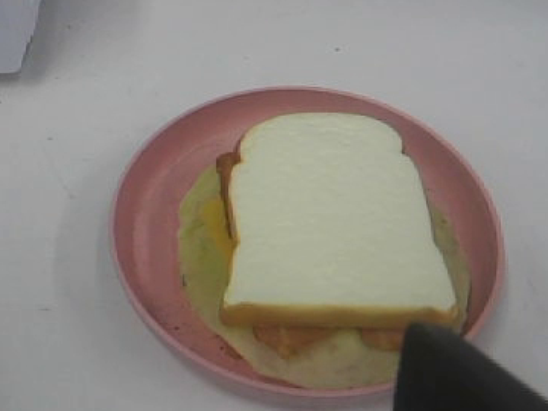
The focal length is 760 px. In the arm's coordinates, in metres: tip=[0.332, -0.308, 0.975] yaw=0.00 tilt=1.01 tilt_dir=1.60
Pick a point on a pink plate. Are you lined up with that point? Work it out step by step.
Pink plate: pixel (172, 159)
Spot straight below the gripper: below the image
Offset right in the image ≈ -0.015 m
Offset up in the image ≈ 0.248 m
Image right, in the arm's axes = (cos(yaw), sin(yaw)) = (cos(0.00), sin(0.00)) = (1.000, 0.000)
Image up, in the arm's axes = (-sin(yaw), cos(yaw)) = (0.000, 1.000)
Move = offset right × image right + offset up × image up = -0.015 × (1.000, 0.000) + 0.248 × (0.000, 1.000) = (-0.015, 0.248) m
Goal = tip + move = (0.332, -0.308) + (-0.015, 0.248) = (0.317, -0.060) m
Length of the move = √((-0.015)² + 0.248²) = 0.248 m
Lined up (within 0.02 m)? 0.248 ≥ 0.02, so no
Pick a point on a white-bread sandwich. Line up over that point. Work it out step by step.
White-bread sandwich: pixel (335, 250)
Spot straight below the gripper: below the image
Offset right in the image ≈ 0.068 m
Offset up in the image ≈ 0.153 m
Image right, in the arm's axes = (cos(yaw), sin(yaw)) = (cos(0.00), sin(0.00)) = (1.000, 0.000)
Image up, in the arm's axes = (-sin(yaw), cos(yaw)) = (0.000, 1.000)
Move = offset right × image right + offset up × image up = 0.068 × (1.000, 0.000) + 0.153 × (0.000, 1.000) = (0.068, 0.153) m
Goal = tip + move = (0.332, -0.308) + (0.068, 0.153) = (0.400, -0.155) m
Length of the move = √(0.068² + 0.153²) = 0.167 m
Lined up before the move (within 0.02 m)? 0.167 ≥ 0.02, so no
